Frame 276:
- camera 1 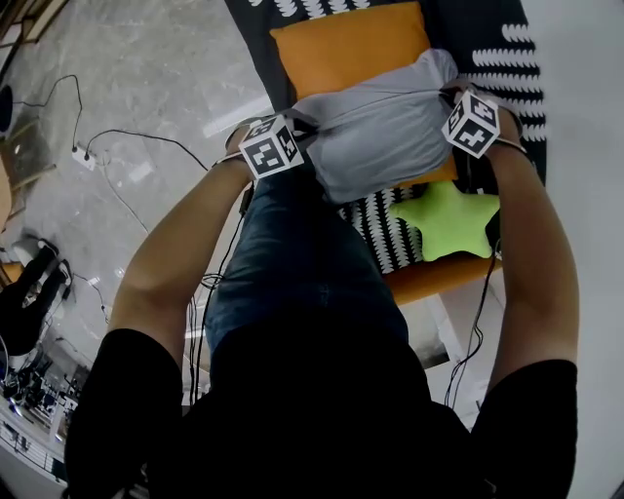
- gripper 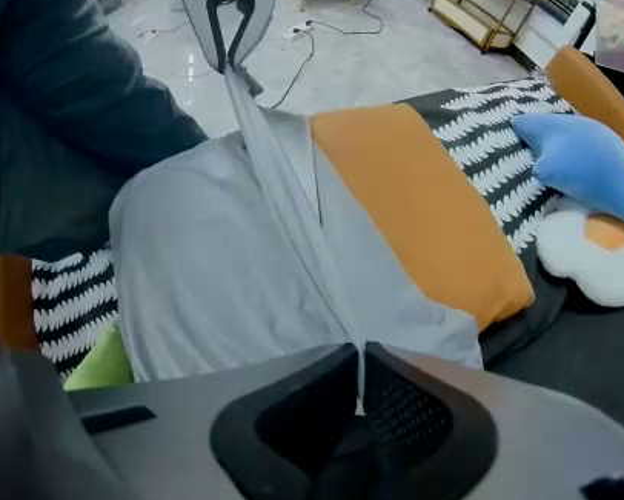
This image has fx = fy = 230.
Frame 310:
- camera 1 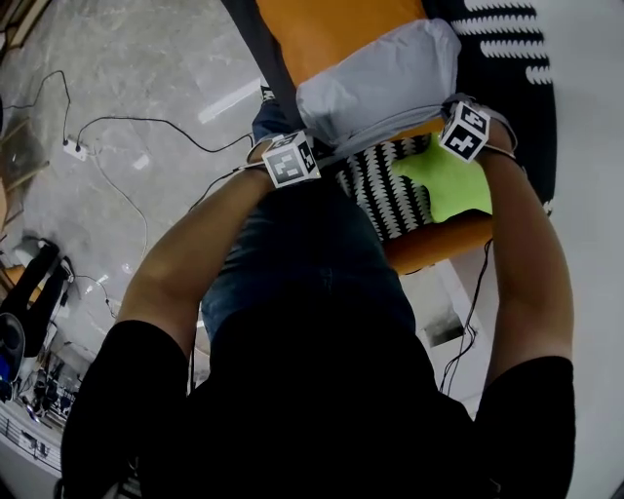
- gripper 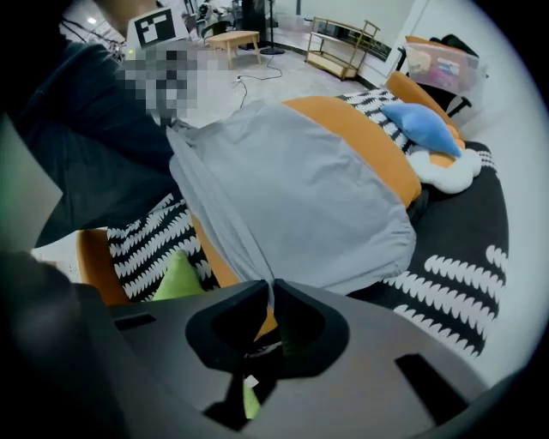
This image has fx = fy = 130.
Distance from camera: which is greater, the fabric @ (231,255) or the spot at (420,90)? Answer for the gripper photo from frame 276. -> The spot at (420,90).
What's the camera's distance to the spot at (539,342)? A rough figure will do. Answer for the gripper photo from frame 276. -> 0.24 metres.
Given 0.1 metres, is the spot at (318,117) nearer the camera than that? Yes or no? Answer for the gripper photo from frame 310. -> No.
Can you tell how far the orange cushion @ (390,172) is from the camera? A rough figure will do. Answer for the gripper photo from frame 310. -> 0.22 metres.
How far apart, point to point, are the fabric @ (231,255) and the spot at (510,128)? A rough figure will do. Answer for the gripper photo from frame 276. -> 0.64 metres.
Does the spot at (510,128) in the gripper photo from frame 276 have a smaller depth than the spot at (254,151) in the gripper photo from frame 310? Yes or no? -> No.
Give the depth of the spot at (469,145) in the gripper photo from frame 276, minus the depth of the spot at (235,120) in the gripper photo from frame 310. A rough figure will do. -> 0.18 metres.
